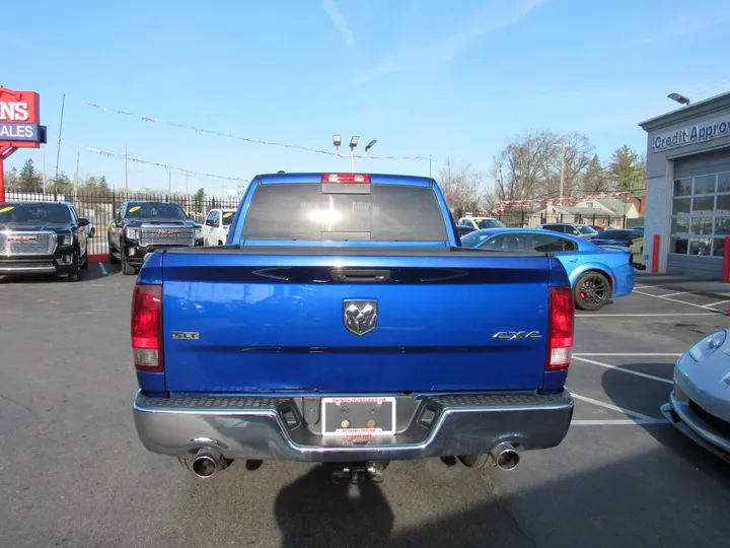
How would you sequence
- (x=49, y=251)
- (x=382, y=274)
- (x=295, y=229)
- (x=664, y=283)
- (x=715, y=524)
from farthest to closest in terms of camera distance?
(x=664, y=283)
(x=49, y=251)
(x=295, y=229)
(x=715, y=524)
(x=382, y=274)

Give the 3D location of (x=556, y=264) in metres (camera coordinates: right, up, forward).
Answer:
(0.95, 0.05, 2.56)

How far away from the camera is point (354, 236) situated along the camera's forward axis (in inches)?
160

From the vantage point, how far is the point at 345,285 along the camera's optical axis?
244cm

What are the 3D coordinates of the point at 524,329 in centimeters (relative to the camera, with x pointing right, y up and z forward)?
(79, -27, 253)

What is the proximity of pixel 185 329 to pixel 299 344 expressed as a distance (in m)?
0.54

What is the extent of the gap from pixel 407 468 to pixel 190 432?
1654mm

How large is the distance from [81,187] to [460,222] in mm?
62315

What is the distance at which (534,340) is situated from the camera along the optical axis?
2.55 metres

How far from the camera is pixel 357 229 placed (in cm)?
407

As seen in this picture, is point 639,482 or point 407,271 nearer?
point 407,271

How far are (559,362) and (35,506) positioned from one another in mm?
3035

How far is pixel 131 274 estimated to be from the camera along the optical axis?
569 inches

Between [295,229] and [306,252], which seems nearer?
[306,252]

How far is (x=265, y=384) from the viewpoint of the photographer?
2490 mm

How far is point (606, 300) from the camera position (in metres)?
10.3

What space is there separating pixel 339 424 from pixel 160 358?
911 millimetres

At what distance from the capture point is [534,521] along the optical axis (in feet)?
9.50

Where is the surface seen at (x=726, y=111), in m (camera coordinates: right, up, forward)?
(9.98, 4.49, 14.20)

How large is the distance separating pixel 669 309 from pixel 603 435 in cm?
755

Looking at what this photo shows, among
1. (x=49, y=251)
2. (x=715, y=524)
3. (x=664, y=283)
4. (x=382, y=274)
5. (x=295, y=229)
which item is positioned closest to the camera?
(x=382, y=274)

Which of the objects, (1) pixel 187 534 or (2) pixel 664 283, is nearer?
(1) pixel 187 534

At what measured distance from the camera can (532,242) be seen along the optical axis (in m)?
10.5
